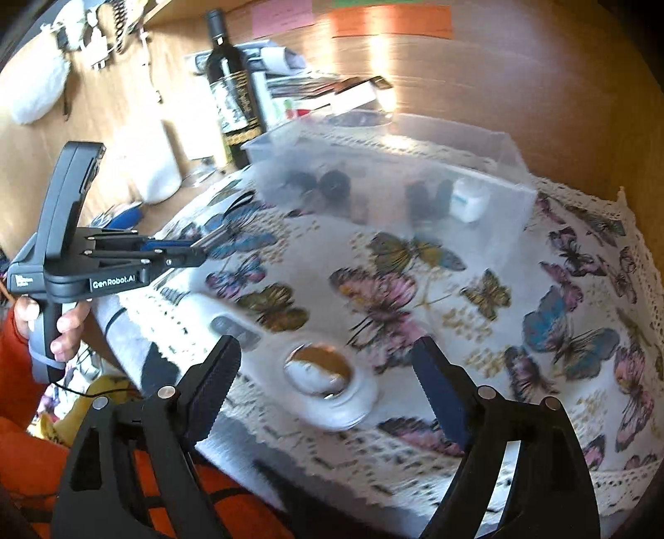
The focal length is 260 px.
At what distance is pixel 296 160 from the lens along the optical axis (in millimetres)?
207

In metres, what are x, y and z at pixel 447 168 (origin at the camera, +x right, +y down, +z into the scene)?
(0.082, -0.072, 0.149)

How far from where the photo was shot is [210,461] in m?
0.102

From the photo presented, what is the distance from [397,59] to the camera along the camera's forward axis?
0.296 m

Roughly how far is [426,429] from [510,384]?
6.0 cm

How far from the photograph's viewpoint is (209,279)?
0.204 m

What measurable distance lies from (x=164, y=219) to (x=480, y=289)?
0.393 m

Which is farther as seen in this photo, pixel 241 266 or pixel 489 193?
pixel 241 266

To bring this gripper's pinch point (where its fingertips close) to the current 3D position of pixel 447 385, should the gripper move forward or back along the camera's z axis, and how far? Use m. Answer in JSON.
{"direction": "back", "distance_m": 0.054}

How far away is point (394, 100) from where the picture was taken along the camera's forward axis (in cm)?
35.5

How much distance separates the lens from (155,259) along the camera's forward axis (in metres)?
0.157

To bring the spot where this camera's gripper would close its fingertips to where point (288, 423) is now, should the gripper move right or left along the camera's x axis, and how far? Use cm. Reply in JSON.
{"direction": "left", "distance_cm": 2.1}

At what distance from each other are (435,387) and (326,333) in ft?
0.279

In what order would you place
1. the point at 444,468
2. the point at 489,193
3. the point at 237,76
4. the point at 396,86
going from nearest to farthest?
the point at 444,468
the point at 489,193
the point at 237,76
the point at 396,86

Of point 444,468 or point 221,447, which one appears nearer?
point 444,468

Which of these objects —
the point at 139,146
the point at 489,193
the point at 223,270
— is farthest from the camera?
the point at 139,146

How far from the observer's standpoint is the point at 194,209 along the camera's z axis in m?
0.291

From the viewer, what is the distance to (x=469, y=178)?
0.144 meters

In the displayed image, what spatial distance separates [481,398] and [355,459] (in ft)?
0.234

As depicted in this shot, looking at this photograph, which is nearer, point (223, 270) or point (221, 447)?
point (221, 447)

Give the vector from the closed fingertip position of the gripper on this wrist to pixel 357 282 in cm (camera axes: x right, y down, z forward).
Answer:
(2.1, -3.1, 5.3)

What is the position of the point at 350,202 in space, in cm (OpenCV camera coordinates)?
(2.1, -6.4, 21.9)

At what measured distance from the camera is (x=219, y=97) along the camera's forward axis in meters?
0.284

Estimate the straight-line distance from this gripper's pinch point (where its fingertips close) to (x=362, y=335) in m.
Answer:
0.033

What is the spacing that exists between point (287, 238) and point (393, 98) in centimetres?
33.4

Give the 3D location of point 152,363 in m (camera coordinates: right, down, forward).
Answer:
(-0.127, 0.064, 0.148)

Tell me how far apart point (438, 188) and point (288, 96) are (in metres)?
0.303
